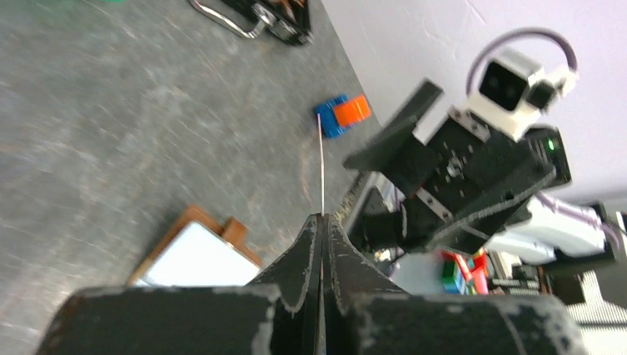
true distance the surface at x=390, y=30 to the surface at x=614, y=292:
958 mm.
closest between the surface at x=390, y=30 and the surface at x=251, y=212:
The surface at x=251, y=212.
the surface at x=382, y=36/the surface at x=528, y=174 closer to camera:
The surface at x=528, y=174.
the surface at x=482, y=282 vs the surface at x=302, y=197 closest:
The surface at x=302, y=197.
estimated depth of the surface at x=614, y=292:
966 mm.
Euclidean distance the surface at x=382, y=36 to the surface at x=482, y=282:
713 mm.
